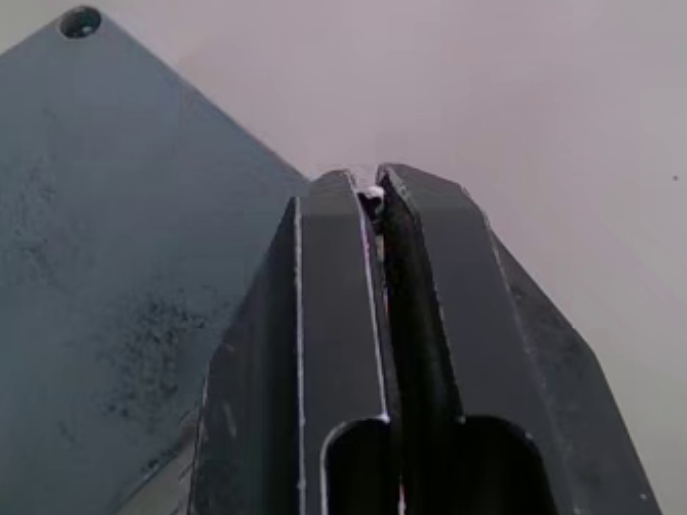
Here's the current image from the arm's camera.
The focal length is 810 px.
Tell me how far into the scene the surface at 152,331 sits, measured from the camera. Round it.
~4 inches.
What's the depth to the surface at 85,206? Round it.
~5 inches.
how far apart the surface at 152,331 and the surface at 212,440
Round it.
~2 inches.
